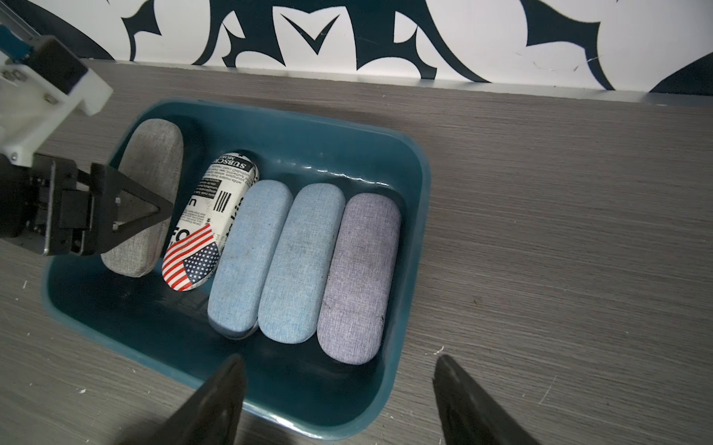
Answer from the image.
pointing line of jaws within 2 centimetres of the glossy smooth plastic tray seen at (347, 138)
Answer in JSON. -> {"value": false}
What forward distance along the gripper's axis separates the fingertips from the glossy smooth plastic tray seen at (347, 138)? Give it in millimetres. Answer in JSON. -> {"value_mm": 211}
